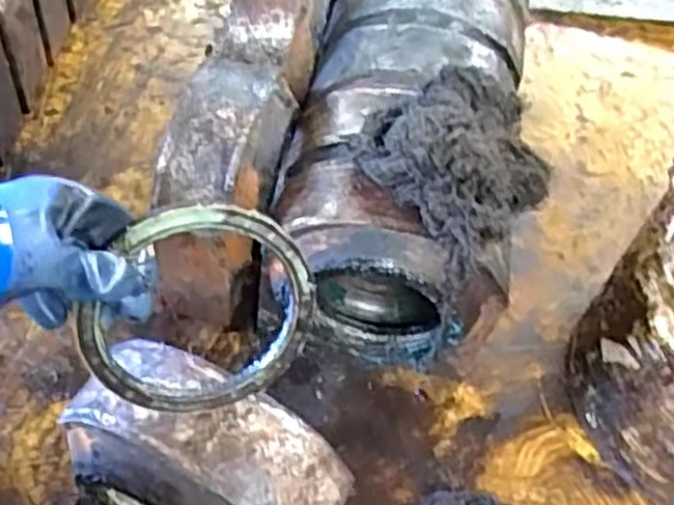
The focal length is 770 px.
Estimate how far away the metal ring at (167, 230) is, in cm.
52.5
